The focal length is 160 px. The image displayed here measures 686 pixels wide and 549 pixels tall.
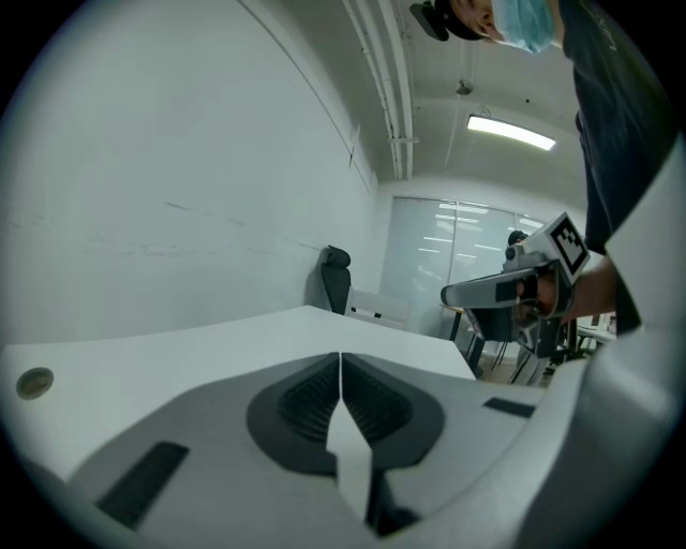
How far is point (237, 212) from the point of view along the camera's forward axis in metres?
0.58

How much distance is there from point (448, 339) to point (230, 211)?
3.00 m

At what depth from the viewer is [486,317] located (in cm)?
15.7

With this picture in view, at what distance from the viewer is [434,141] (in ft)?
7.40

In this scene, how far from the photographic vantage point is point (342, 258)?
54.24 inches

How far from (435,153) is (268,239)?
10.874 ft

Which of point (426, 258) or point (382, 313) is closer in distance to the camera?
point (382, 313)

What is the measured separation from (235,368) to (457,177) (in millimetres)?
3484

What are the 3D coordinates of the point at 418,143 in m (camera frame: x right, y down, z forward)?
(1.474, -2.535, 2.408)

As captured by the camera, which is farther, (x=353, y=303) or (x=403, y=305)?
(x=353, y=303)

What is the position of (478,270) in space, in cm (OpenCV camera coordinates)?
(216.4, -7.2, 210.4)

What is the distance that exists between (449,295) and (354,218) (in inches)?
70.03

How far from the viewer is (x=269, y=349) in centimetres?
31.0

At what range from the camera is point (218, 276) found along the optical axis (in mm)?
552

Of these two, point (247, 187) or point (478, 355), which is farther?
point (478, 355)

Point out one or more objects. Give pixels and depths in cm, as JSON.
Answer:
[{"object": "black office chair", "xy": [334, 278], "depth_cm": 128.5}]

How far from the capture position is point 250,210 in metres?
0.64

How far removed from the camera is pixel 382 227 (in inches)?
102.94
